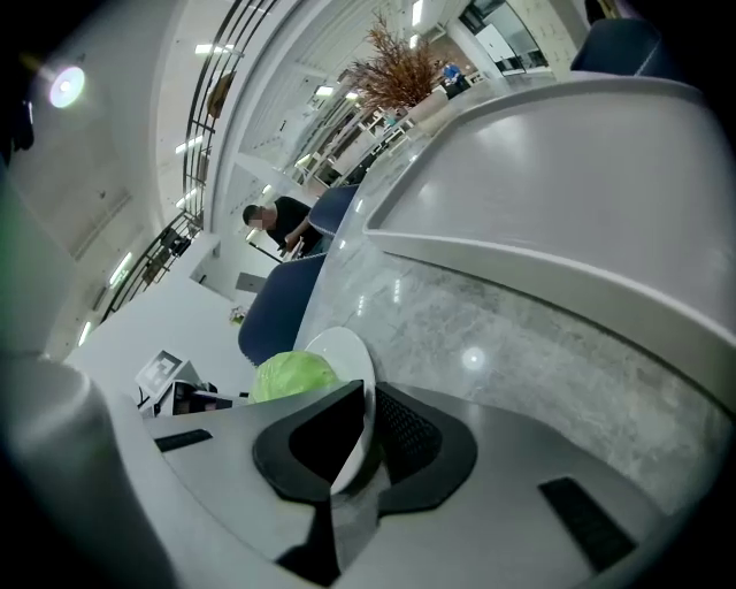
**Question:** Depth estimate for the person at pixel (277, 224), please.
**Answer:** 1351 mm

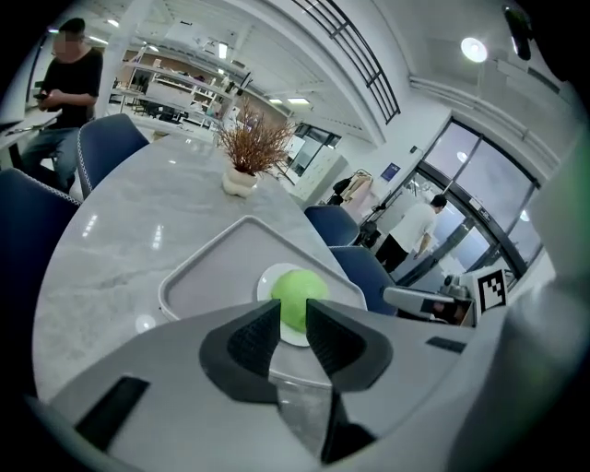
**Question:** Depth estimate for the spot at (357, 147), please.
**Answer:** 3532 mm

